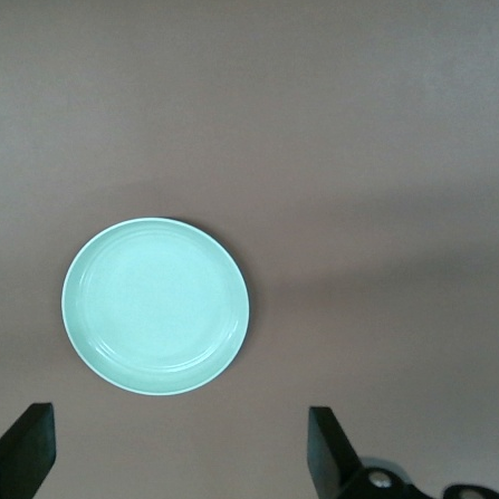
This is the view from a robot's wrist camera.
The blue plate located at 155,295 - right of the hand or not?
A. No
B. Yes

A

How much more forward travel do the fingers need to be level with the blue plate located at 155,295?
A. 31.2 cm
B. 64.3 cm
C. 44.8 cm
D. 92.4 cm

A

